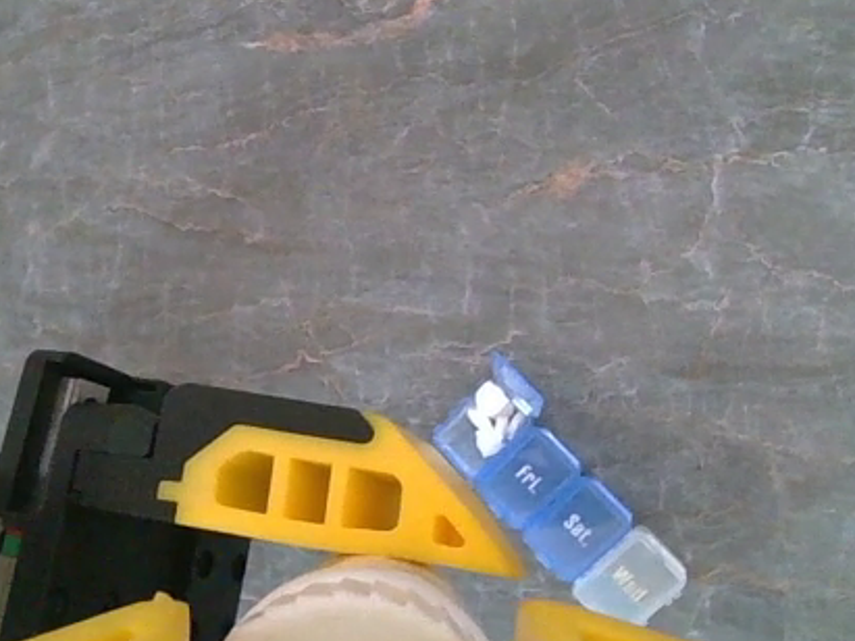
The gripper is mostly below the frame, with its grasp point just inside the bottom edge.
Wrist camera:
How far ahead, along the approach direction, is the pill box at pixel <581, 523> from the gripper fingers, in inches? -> 7.7 in
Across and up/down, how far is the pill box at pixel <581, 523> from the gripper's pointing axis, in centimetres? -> Right: 9.2 cm, then down: 14.3 cm
